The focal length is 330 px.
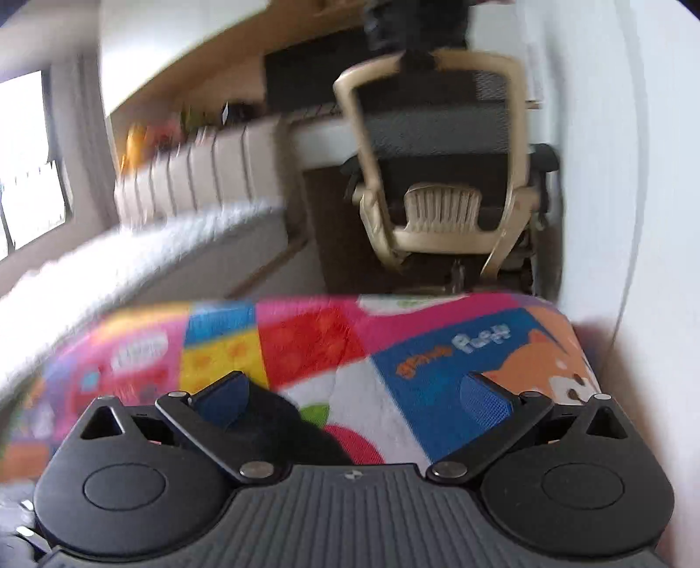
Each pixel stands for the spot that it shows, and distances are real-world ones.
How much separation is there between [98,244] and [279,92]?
1310 millimetres

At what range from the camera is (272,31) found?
1159mm

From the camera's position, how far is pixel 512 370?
0.253 metres

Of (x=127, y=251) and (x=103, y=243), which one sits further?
(x=103, y=243)

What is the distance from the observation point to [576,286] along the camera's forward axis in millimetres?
567

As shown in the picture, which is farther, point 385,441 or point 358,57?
point 358,57

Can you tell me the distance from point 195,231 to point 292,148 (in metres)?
0.494

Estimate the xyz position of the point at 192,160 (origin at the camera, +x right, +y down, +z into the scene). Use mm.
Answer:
(-748, -648, 1303)

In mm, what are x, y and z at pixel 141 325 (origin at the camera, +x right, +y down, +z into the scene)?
(-307, 37, 404)

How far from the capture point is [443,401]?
239mm

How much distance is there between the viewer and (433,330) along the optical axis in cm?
30.8

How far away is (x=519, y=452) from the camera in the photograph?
0.058 meters

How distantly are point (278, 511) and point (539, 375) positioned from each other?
26.4cm

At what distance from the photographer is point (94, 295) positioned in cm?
68.0

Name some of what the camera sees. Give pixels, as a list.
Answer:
- garment (280, 424)

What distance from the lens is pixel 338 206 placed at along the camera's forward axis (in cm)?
150.2

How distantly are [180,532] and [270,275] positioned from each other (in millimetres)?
1148

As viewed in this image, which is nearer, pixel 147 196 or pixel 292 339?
pixel 292 339
